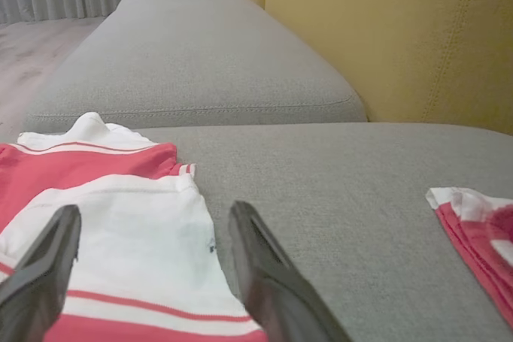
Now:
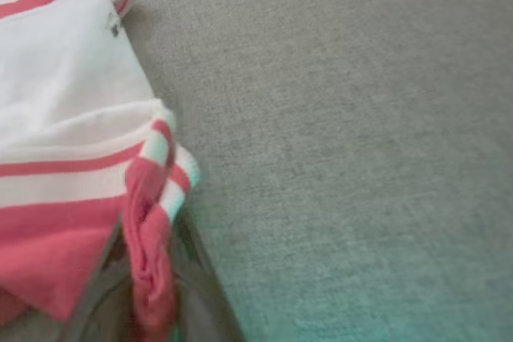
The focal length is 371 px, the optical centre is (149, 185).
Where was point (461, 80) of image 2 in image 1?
[377, 297]
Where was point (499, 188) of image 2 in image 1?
out of view
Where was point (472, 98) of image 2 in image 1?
[380, 311]
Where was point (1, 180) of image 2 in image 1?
[95, 303]
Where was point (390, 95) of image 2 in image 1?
[333, 297]
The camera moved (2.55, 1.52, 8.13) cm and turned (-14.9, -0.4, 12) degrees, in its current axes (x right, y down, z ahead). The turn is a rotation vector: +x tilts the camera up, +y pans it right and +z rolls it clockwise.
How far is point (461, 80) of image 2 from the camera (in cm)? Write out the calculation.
In image 1: (377, 297)
Lens distortion: too large to triangulate
Estimated depth ≈ 11.5 cm
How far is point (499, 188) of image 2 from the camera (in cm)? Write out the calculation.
In image 1: out of view, so can't triangulate
Estimated depth ≈ 9.2 cm
